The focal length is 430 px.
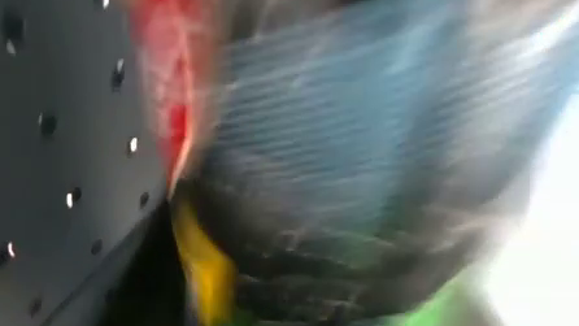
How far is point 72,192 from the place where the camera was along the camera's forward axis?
113 mm

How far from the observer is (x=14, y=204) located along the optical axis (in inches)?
3.78

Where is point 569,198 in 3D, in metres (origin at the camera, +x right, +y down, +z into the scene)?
(0.179, 0.023, 0.295)

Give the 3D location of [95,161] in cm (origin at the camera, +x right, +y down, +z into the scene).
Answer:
(-5.7, -0.1, 11.9)

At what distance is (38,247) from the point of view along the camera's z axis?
0.107 meters

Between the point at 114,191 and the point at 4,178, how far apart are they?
0.137ft

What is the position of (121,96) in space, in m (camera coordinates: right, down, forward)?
(-0.049, -0.019, 0.121)

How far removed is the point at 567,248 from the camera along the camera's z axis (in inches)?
10.18

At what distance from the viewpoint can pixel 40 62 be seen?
91 mm

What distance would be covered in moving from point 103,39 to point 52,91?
0.020 meters

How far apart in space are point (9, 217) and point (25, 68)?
0.120 feet

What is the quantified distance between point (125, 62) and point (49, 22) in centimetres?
2.9

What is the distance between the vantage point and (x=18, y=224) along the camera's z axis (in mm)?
99

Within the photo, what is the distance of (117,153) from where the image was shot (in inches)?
5.01

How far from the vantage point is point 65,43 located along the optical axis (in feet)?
0.315

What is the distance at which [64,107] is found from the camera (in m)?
0.101
